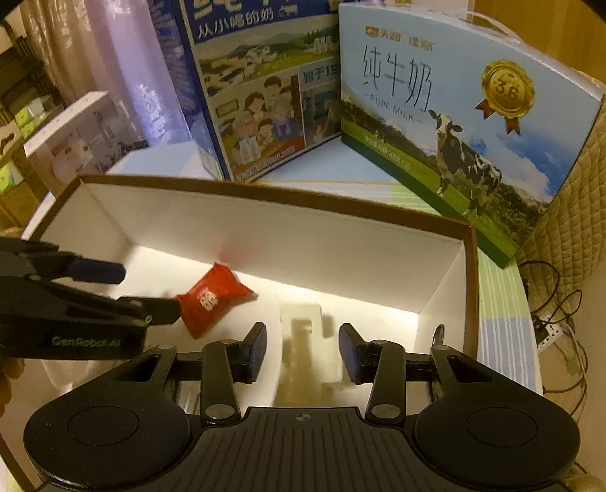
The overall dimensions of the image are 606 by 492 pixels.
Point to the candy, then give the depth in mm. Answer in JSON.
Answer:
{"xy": [212, 299], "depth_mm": 230}

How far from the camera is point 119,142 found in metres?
0.405

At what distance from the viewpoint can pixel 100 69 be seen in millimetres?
922

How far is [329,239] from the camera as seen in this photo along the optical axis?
7.08 inches

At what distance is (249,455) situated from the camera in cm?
4.4

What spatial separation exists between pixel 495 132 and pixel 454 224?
121mm

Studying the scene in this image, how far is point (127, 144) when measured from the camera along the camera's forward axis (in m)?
0.424

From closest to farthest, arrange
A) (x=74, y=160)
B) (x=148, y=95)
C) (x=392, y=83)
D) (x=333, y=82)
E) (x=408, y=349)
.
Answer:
(x=408, y=349), (x=392, y=83), (x=333, y=82), (x=74, y=160), (x=148, y=95)

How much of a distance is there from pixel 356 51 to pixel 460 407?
328mm

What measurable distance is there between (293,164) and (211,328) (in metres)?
0.231

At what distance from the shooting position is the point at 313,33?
23.8 centimetres

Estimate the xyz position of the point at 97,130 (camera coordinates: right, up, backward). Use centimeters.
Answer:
(-35.5, 22.7, -35.3)

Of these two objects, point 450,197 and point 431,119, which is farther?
point 450,197

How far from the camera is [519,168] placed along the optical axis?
6.78 inches

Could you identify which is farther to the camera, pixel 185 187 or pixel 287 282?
pixel 287 282

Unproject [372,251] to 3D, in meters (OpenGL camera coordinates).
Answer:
(0.044, 0.007, -0.176)

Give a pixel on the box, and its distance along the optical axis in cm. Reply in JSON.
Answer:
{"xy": [265, 191], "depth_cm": 16.3}

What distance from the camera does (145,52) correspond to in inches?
35.55

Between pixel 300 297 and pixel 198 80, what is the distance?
224mm

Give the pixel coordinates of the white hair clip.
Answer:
(299, 363)
